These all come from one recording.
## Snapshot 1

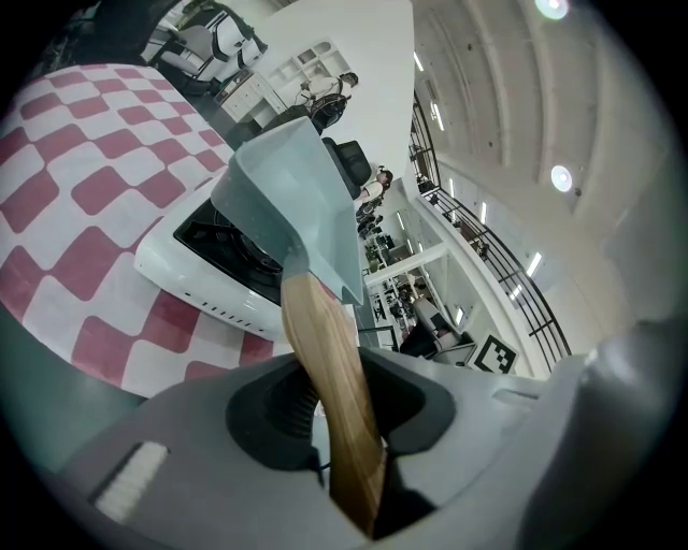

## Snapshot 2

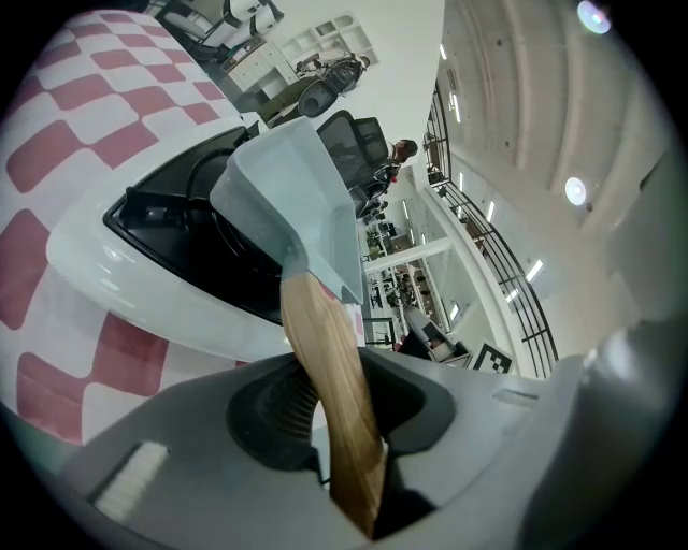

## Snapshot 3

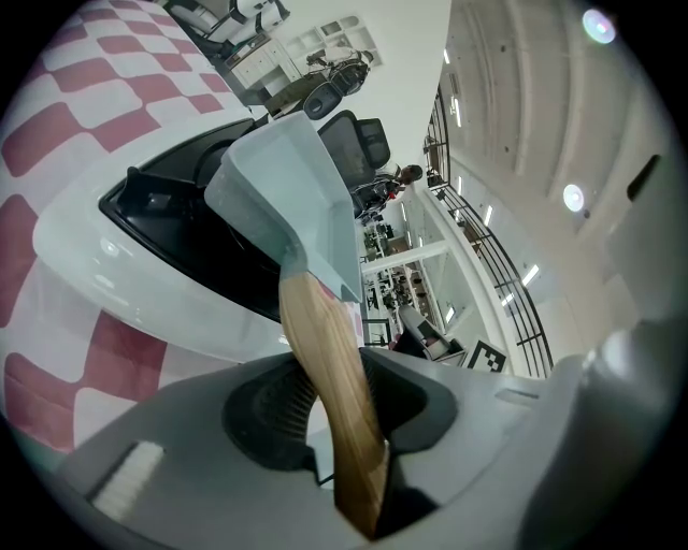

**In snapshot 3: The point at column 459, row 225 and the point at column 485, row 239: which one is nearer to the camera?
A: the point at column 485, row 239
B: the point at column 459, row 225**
A

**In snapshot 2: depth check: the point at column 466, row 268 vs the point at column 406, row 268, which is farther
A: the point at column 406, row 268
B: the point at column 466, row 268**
A

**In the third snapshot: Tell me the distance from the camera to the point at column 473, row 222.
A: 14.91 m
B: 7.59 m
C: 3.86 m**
C

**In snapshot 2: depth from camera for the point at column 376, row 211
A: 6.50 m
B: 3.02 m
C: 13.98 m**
A

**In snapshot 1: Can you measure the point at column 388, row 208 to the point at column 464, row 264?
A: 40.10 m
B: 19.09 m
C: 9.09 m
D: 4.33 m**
D

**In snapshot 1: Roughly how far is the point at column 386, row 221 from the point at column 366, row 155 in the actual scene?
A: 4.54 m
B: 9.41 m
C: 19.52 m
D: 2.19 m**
A

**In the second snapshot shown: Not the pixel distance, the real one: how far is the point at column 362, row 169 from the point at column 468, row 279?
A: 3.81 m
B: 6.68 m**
A

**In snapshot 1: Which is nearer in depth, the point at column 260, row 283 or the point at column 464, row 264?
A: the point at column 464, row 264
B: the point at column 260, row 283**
B

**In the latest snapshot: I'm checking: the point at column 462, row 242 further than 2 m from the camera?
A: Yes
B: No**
A

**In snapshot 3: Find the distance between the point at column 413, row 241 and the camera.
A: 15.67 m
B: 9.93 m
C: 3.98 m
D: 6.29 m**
D

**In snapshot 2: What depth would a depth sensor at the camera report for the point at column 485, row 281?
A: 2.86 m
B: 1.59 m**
A

